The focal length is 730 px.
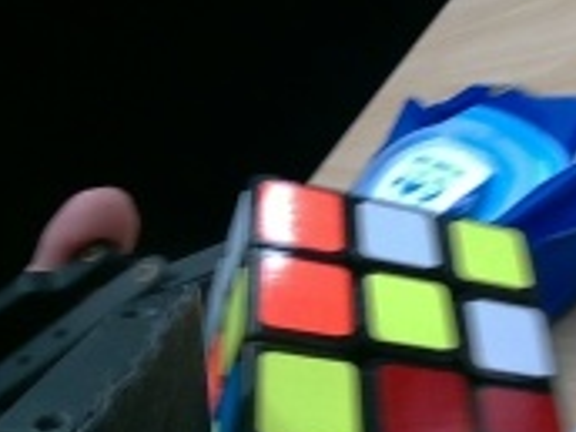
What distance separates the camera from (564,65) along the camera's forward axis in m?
0.41

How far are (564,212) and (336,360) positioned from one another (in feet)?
0.57

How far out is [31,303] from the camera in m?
0.18

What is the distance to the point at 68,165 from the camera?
111.3 cm

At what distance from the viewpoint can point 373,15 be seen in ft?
4.19

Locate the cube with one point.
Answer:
(393, 366)

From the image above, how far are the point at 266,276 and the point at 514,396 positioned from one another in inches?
1.79

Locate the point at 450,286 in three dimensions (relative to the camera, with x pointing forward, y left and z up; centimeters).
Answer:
(12.7, -2.9, -1.3)

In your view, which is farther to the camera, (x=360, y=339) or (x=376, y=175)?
(x=376, y=175)

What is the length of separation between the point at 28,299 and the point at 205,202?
1008 millimetres

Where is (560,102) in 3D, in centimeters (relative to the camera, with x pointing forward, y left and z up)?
(30.8, -11.9, 5.0)

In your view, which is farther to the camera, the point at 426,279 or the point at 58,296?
the point at 58,296

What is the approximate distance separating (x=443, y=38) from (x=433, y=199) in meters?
0.28

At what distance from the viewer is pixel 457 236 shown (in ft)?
0.45

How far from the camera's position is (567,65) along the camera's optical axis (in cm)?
41.1

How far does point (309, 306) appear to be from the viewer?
0.390ft

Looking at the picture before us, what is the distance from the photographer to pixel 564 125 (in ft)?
0.99

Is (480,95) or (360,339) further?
(480,95)
